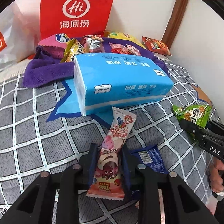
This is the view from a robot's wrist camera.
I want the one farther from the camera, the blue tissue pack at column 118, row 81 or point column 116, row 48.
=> point column 116, row 48
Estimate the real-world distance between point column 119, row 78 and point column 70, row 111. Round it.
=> ~8 centimeters
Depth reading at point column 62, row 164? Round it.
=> ~10 centimeters
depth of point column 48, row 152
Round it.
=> ~10 centimeters
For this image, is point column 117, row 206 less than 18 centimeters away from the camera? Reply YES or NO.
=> YES
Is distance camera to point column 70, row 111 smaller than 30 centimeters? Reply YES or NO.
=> YES
